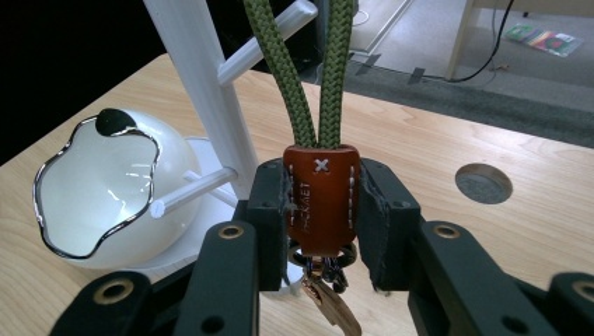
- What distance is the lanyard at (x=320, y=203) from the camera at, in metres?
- 0.09 metres.
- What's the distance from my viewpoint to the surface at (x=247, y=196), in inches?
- 7 inches.
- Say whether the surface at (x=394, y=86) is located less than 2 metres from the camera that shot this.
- Yes.
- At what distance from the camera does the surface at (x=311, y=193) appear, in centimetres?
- 9 centimetres.
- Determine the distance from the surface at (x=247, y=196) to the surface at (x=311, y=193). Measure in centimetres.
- 9 centimetres.
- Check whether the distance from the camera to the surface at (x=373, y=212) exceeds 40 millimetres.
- Yes.
